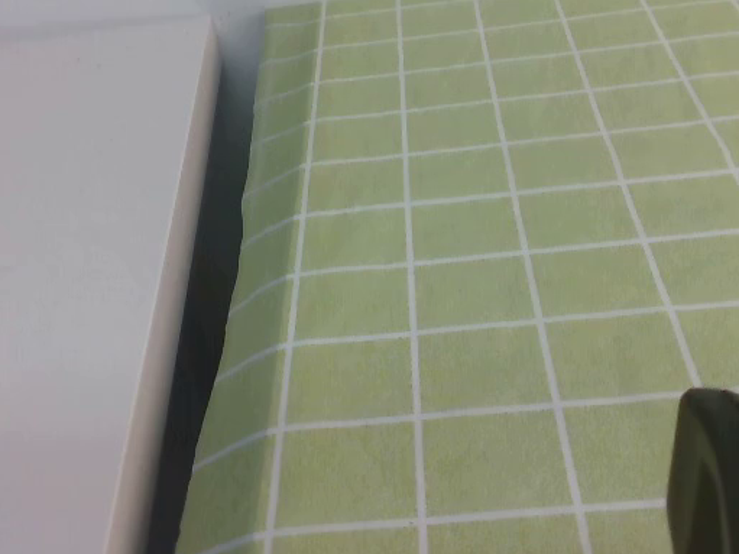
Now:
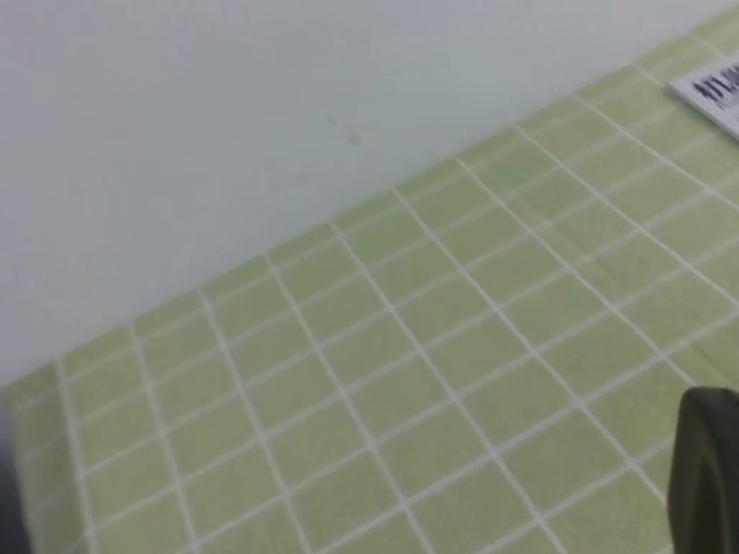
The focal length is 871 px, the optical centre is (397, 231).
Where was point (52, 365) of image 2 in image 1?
[317, 4]
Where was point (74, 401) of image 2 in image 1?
[327, 33]
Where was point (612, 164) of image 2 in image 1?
out of view
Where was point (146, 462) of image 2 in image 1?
[379, 91]
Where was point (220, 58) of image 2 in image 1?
out of view
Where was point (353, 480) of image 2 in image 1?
[575, 158]
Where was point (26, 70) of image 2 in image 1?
out of view
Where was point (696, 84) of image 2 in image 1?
out of view
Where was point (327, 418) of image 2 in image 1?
[564, 108]
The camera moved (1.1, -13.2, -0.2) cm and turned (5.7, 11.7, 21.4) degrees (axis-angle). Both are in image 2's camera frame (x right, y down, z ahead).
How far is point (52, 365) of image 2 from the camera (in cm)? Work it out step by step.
In image 1: (317, 4)
Lens distortion: small
Corrected for the turn = (317, 4) rotated by (-5.7, -11.7, -21.4) degrees = (74, 163)
Disparity in y = 163 - 365 = -202 px
Pixels from centre = 163 - 231 = -68 px
Depth = (focal length * move down - pixels from centre * move ahead) / disparity = (871 * (-13.2) - (-68) * (-0.2)) / (-202) = (-11497.2 - 13.6) / (-202) = -11510.8 / (-202) = 57.0 cm
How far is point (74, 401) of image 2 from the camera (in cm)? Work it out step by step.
In image 1: (327, 33)
Lens distortion: small
Corrected for the turn = (327, 33) rotated by (-5.7, -11.7, -21.4) degrees = (94, 188)
Disparity in y = 188 - 401 = -213 px
Pixels from centre = 188 - 231 = -43 px
Depth = (focal length * move down - pixels from centre * move ahead) / disparity = (871 * (-13.2) - (-43) * (-0.2)) / (-213) = (-11497.2 - 8.6) / (-213) = -11505.8 / (-213) = 54.0 cm
